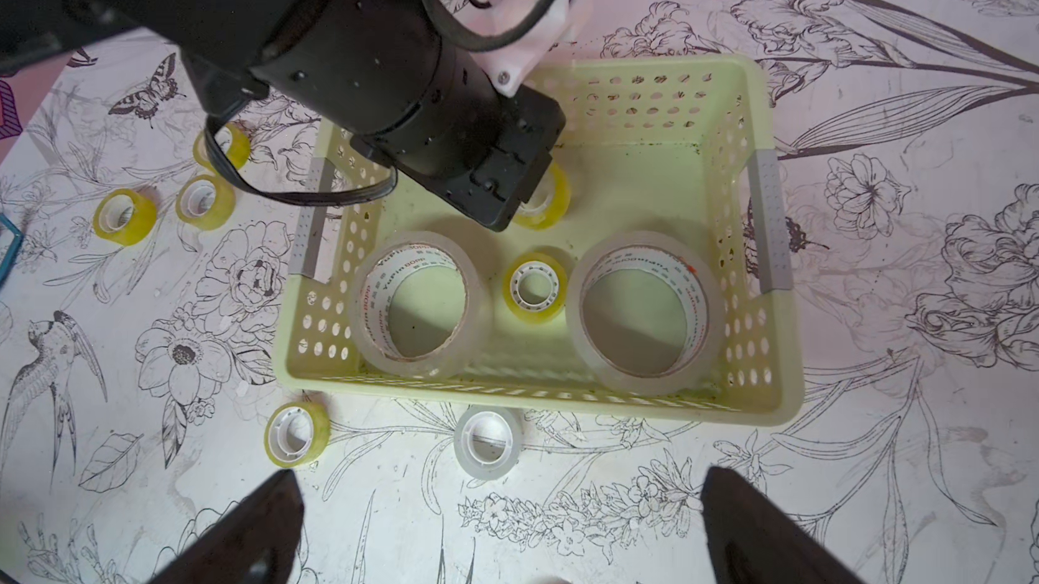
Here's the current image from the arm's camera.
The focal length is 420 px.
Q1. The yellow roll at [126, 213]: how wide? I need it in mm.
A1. 54 millimeters.

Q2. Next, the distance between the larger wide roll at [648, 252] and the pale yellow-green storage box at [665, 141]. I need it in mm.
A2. 110 millimeters.

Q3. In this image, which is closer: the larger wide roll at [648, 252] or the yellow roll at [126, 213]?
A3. The larger wide roll.

